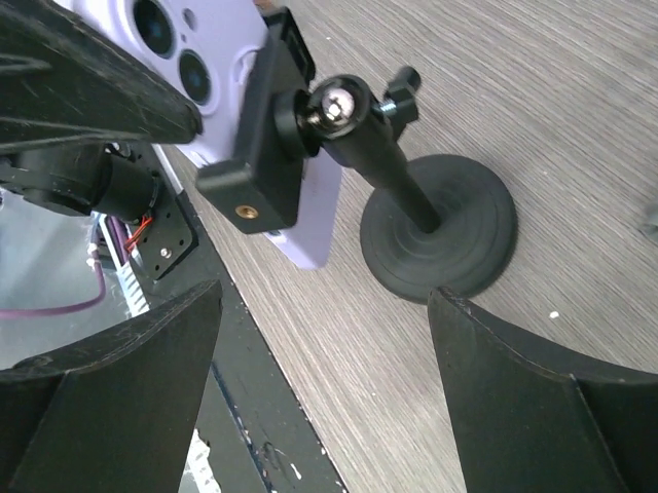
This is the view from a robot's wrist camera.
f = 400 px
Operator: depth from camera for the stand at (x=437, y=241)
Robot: Roughly 0.282 metres from the viewpoint.
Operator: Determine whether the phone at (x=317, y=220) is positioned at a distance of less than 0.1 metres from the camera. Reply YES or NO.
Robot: NO
